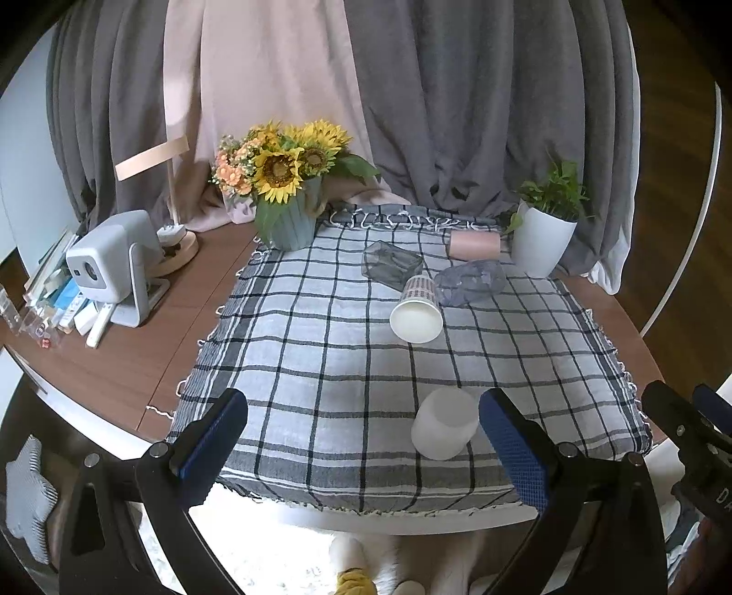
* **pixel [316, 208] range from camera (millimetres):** 549
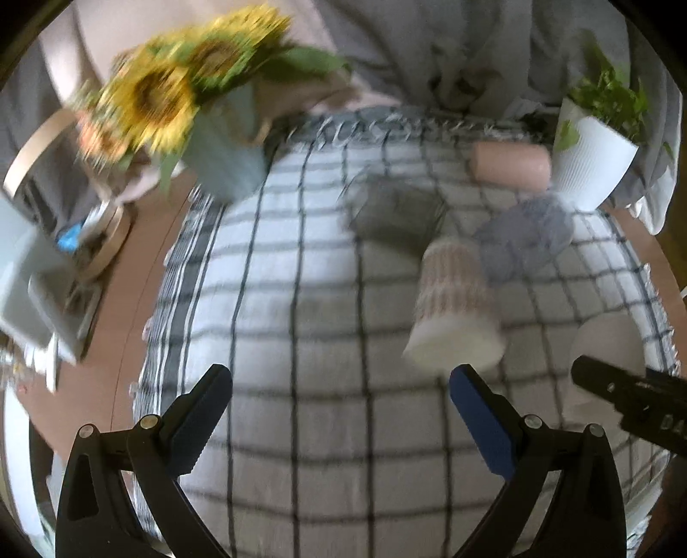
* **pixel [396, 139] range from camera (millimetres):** 375
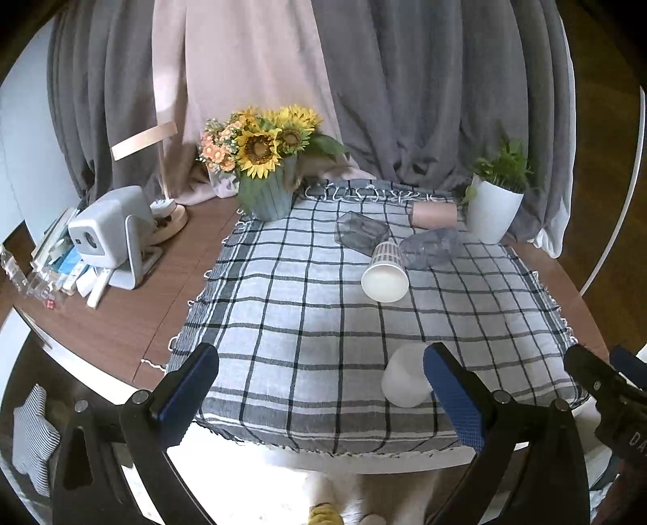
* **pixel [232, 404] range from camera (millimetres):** 269
